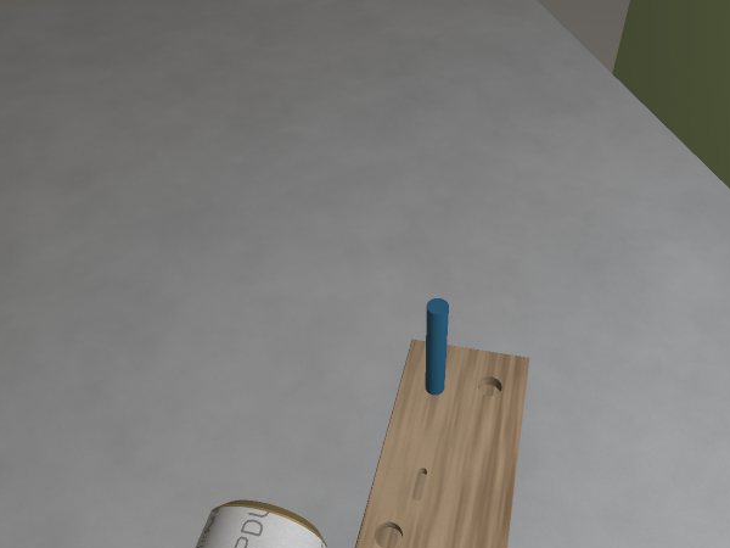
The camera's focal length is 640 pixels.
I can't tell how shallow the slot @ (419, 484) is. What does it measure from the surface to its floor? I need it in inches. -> 0.2 inches
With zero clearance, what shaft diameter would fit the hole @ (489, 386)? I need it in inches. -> 0.5 inches
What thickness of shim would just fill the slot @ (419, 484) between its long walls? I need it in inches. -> 0.2 inches
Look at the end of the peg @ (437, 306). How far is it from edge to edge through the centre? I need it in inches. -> 0.4 inches
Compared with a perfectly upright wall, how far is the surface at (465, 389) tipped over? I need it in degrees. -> 90 degrees
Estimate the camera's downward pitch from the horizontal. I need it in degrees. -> 44 degrees
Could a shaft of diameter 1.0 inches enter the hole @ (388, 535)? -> nope
